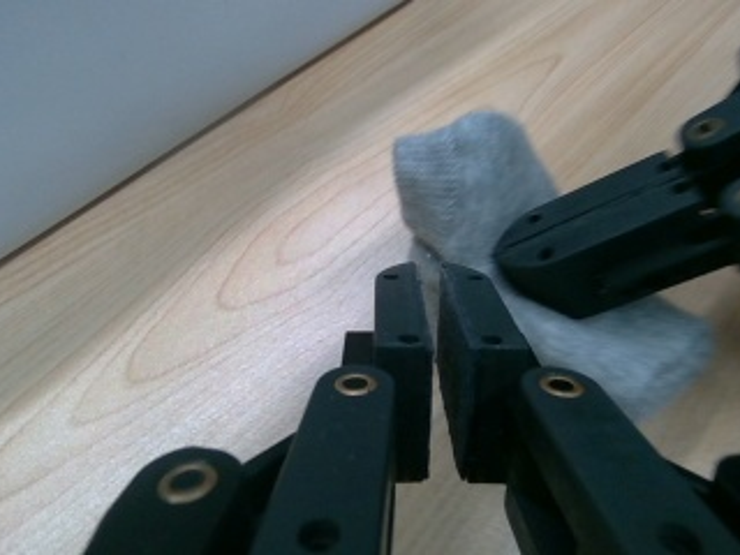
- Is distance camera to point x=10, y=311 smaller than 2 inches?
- No
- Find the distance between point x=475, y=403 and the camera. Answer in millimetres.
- 63 millimetres
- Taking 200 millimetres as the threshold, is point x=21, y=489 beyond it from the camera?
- No
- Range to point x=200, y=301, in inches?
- 5.6 inches
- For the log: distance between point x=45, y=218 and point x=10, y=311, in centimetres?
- 2.9 centimetres
